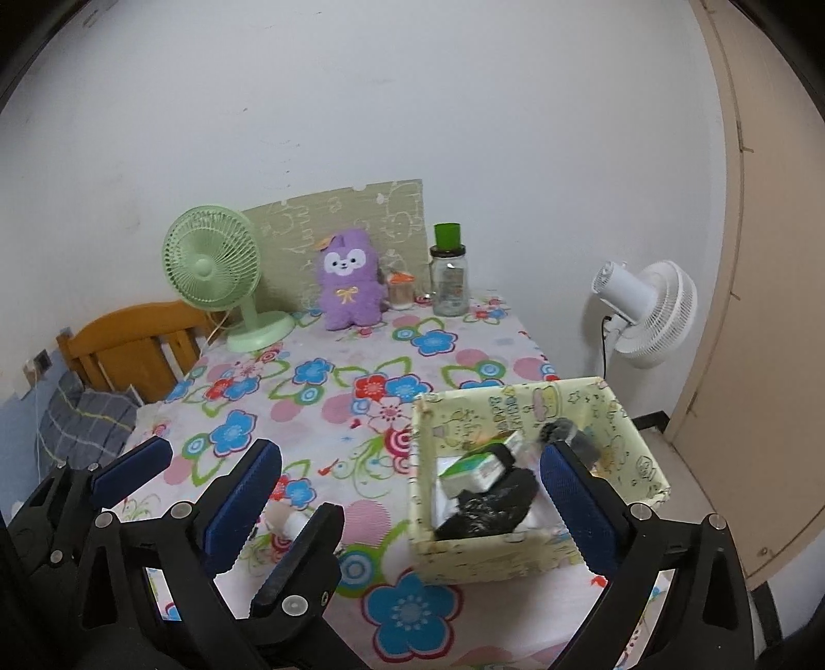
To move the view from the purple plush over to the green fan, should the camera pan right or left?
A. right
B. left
B
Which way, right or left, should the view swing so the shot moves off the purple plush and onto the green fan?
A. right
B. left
B
